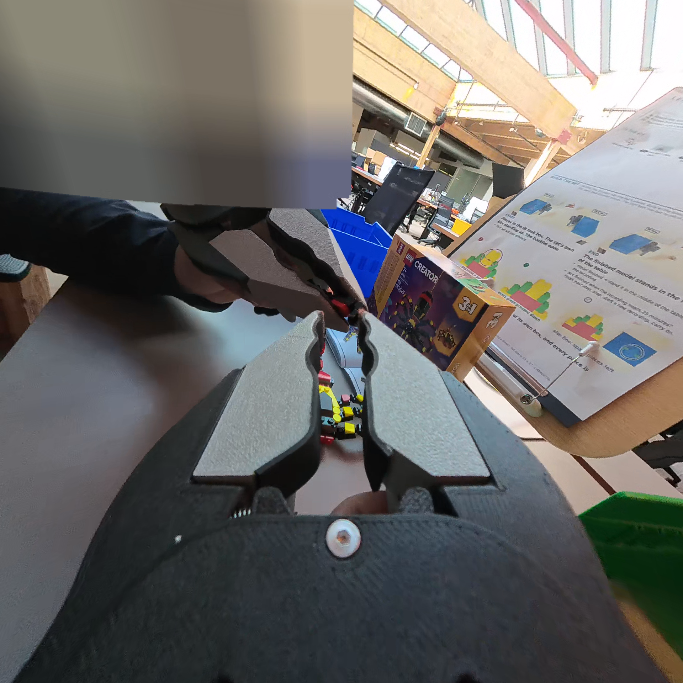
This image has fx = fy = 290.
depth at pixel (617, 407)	27 cm.
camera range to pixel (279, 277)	17 cm.
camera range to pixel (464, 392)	9 cm.
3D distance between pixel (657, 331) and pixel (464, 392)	33 cm.
